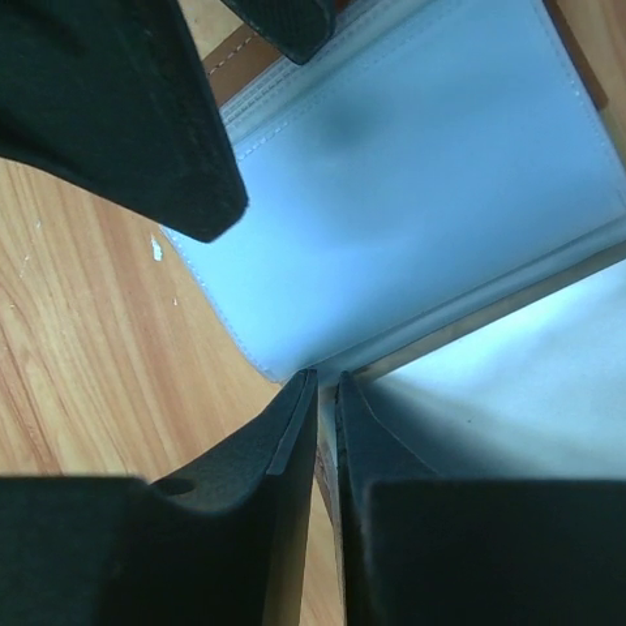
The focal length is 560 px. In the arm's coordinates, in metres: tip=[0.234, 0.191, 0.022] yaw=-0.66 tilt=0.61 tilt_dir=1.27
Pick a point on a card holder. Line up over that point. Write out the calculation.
Card holder: at (453, 261)
Going straight down, the gripper lands at: (323, 383)
Offset right in the image ≈ 0.032 m
Offset up in the image ≈ 0.037 m
Image right, in the arm's axes = (cos(yaw), sin(yaw)) = (cos(-0.66), sin(-0.66)) = (0.790, -0.613)
Image up, in the arm's axes = (-sin(yaw), cos(yaw)) = (0.613, 0.790)
Move = offset right × image right + offset up × image up = 0.032 × (0.790, -0.613) + 0.037 × (0.613, 0.790) = (0.048, 0.010) m
Target = tip + move = (0.234, 0.191) + (0.048, 0.010) = (0.282, 0.201) m
Distance to move = √(0.048² + 0.010²) = 0.049 m
Lined up before the move (within 0.02 m)? 0.049 ≥ 0.02, so no
